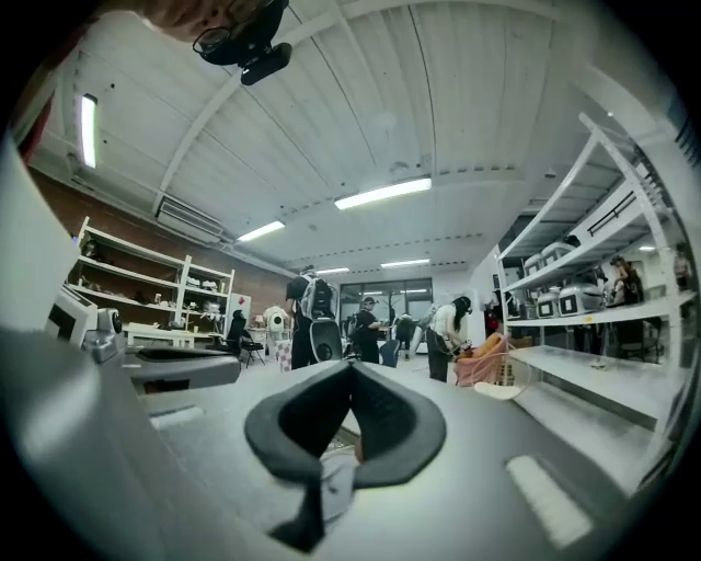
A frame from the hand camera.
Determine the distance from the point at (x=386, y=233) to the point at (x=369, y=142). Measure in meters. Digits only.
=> 2.085
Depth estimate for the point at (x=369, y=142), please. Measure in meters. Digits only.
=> 1.512
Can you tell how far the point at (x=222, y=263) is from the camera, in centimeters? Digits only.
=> 343.1
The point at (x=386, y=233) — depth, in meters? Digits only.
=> 3.461
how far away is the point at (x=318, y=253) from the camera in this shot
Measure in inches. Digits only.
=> 178.2
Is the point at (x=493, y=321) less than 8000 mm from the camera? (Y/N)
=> Y.
